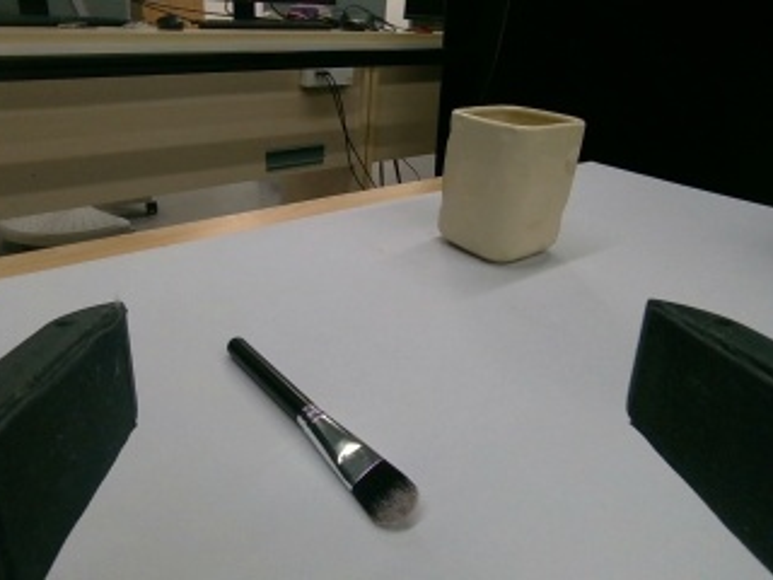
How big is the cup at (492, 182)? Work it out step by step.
Physical span: about 9.8 cm
Edges: (442, 175), (569, 193)
Apparent span = sqrt((569 - 442)^2 + (193 - 175)^2) = 128 px
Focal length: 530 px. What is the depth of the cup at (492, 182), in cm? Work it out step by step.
Depth = focal length * physical span / apparent span = 530 * 9.8 / 128 = 40.6 cm
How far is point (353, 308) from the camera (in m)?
0.35
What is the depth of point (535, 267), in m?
0.41
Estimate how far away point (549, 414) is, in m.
0.26
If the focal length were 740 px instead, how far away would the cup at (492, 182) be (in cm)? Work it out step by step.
Depth = focal length * physical span / apparent span = 740 * 9.8 / 128 = 56.7 cm
